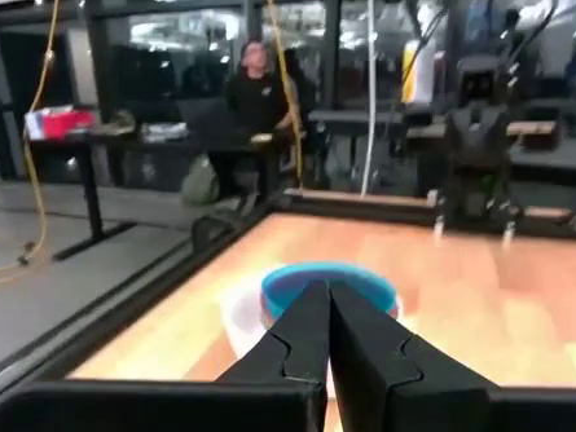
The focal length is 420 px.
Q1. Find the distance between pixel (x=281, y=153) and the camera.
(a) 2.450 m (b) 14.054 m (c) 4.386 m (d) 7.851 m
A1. a

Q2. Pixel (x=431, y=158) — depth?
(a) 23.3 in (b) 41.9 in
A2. a

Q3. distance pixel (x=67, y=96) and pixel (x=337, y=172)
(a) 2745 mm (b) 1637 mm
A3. a

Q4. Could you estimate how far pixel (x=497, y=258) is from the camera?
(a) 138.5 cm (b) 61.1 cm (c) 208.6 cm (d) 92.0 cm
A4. b

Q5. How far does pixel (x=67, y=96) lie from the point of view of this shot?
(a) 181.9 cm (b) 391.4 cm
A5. b

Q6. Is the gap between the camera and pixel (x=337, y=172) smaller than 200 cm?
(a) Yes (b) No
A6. b

